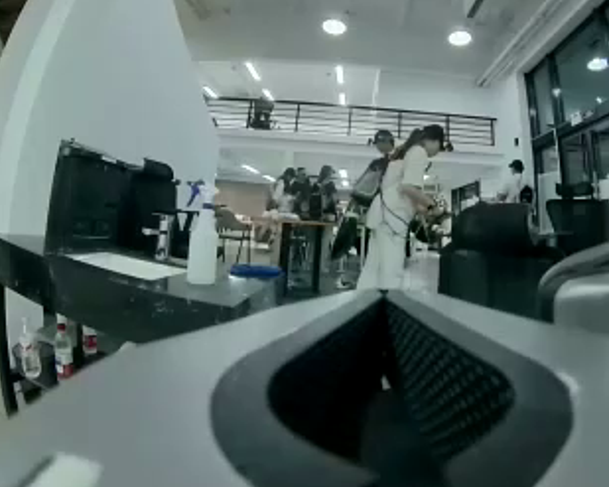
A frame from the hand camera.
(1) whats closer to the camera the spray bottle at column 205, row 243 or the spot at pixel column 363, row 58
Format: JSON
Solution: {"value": "spray bottle at column 205, row 243"}
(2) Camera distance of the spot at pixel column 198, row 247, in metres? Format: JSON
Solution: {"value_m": 0.84}
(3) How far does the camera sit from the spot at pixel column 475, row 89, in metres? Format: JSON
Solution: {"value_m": 5.46}
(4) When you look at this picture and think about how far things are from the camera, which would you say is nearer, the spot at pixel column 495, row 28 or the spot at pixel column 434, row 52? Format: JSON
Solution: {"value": "spot at pixel column 495, row 28"}
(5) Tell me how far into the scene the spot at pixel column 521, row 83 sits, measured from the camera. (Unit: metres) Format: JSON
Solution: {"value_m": 4.48}
